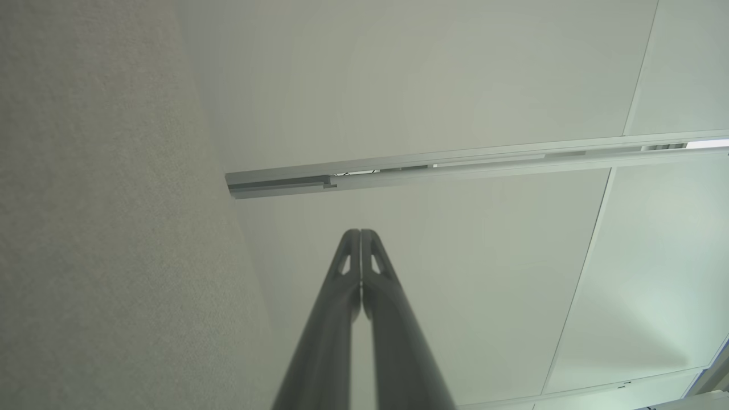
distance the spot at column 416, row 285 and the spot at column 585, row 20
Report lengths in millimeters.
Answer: Approximately 783 millimeters
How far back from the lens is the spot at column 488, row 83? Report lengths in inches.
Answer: Approximately 25.2 inches
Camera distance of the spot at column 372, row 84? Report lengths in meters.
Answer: Approximately 0.615 meters
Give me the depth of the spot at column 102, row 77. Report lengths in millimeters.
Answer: Approximately 184 millimeters
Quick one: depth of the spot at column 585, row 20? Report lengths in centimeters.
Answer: Approximately 59.9 centimeters
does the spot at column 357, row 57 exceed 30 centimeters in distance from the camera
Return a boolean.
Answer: True
